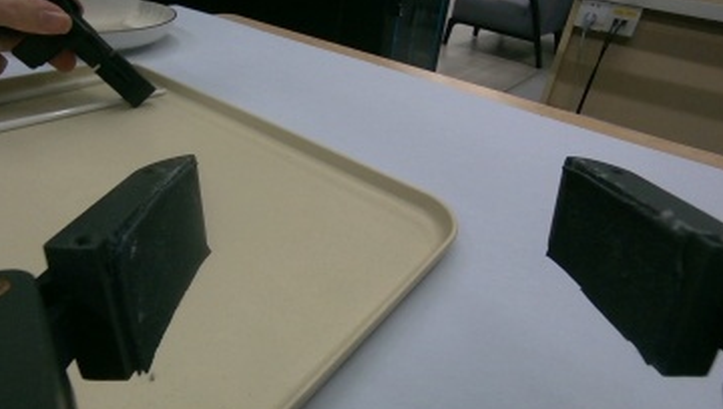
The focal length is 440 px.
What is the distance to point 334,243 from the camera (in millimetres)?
240

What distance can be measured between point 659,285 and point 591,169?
0.027 m

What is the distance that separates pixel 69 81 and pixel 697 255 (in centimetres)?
45.0

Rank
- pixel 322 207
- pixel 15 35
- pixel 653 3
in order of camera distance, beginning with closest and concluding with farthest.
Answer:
pixel 322 207, pixel 15 35, pixel 653 3

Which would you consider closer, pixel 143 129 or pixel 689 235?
pixel 689 235

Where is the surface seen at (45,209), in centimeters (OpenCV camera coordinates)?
(-17.6, 0.3, 23.9)

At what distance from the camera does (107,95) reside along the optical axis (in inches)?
14.52

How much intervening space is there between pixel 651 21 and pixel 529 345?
1.427m

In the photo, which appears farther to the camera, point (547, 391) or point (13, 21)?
point (13, 21)

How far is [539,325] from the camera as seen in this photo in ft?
0.685

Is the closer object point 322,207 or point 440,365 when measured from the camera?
point 440,365

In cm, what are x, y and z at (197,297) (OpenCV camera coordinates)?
(-7.5, 4.3, 19.9)

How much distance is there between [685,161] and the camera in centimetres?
38.3

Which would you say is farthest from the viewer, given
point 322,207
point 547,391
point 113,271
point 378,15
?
point 378,15

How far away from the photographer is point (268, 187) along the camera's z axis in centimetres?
27.9

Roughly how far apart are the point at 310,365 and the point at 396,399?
3.6 centimetres

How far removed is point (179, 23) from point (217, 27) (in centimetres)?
5.4

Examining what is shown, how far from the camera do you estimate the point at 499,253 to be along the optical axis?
0.250 meters

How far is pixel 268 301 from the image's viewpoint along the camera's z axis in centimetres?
20.2

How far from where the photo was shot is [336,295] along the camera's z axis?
20.9cm

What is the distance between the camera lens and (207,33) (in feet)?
1.873

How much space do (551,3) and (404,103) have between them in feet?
9.878

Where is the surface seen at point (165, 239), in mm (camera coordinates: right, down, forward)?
(-38, 7, 83)
